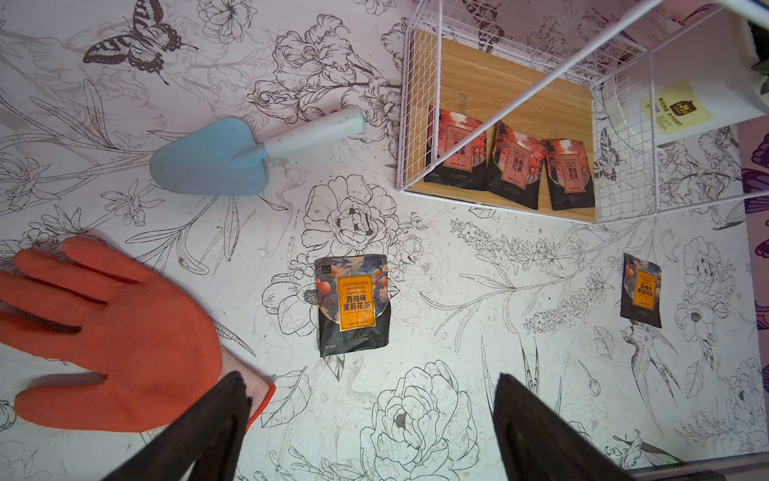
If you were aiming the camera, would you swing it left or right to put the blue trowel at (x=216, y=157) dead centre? left
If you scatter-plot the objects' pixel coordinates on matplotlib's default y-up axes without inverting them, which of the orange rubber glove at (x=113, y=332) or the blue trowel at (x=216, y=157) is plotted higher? the orange rubber glove
